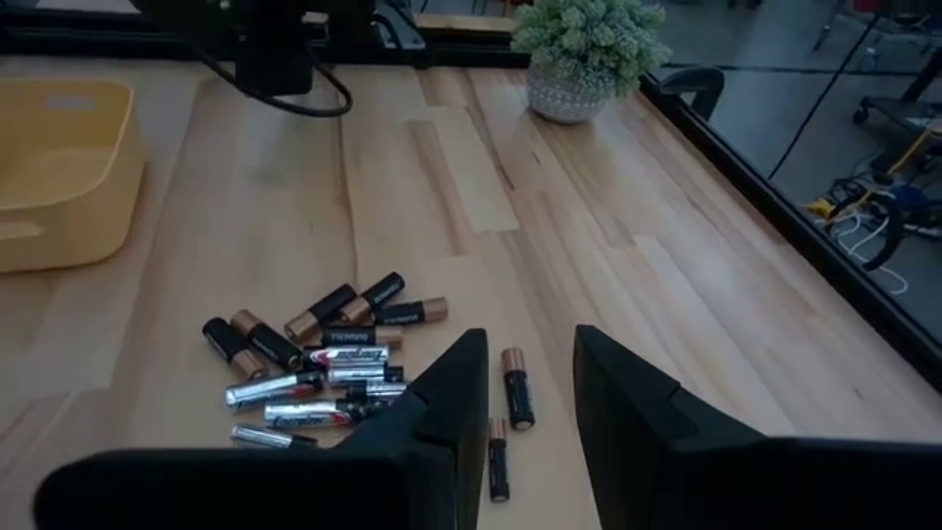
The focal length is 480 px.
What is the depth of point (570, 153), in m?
0.493
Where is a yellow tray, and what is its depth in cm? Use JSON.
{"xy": [69, 134], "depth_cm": 37.2}
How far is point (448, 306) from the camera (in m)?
0.319
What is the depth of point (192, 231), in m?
0.344
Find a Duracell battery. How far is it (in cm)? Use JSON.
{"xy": [227, 340], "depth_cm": 27.5}
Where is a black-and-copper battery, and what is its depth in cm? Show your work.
Location: (302, 326)
Edges: (288, 337), (355, 292)
Size in pixels = sqrt((355 - 288)^2 + (337 - 292)^2) = 81 px
Real size ≈ 5.0 cm
Distance = focal length * real size / size in pixels = 480 * 5.0 / 81 = 29.6 cm
